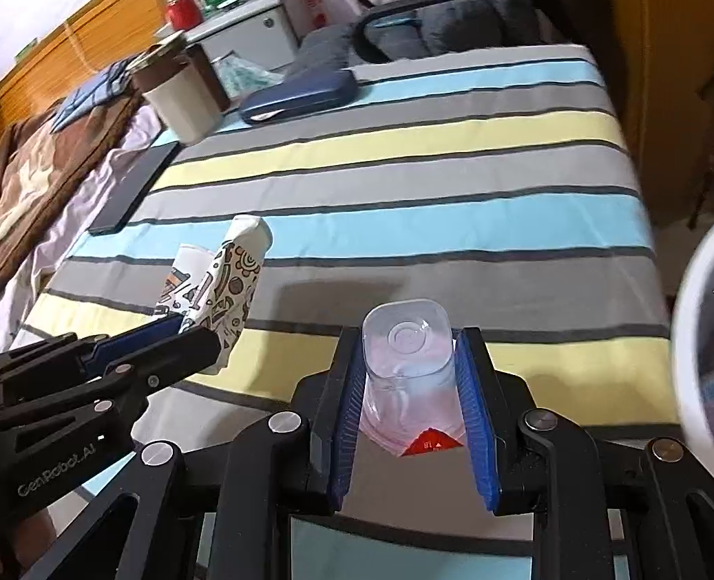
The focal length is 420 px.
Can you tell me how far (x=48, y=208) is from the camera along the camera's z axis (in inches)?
28.63

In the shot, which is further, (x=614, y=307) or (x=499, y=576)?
(x=614, y=307)

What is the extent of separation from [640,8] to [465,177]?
48.5 centimetres

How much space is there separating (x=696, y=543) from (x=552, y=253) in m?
0.197

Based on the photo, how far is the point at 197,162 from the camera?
454 mm

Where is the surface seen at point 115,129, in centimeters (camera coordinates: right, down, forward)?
(-62.4, -37.9, 88.9)

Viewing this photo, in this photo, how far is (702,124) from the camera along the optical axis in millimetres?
527

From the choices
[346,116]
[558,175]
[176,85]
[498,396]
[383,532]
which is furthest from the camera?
[176,85]

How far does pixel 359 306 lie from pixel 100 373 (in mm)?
148

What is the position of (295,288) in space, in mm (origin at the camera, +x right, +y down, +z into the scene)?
(-40, 0, 275)

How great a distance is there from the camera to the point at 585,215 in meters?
0.224

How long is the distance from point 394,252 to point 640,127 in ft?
1.983

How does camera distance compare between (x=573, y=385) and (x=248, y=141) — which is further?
(x=248, y=141)

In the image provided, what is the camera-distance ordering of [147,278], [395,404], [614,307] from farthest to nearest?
[147,278]
[614,307]
[395,404]

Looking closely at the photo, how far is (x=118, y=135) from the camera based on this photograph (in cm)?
89.4

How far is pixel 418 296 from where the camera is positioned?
0.236 metres

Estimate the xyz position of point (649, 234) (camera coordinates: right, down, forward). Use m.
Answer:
(0.169, -0.028, 0.202)

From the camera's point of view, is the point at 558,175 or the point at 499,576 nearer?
the point at 499,576

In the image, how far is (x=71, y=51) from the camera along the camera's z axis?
1.130m

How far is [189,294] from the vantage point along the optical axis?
222 mm

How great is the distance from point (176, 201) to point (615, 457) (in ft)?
1.447

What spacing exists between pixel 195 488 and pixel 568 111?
346 mm

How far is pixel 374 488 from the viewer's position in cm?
17.9
